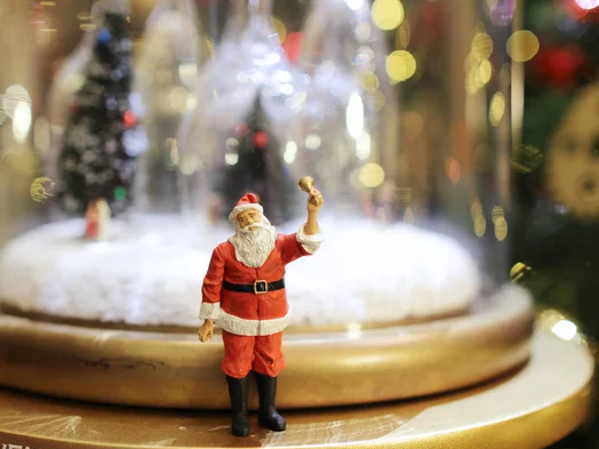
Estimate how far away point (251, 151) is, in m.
0.397
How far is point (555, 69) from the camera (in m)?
0.473
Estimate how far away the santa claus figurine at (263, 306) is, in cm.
32.0
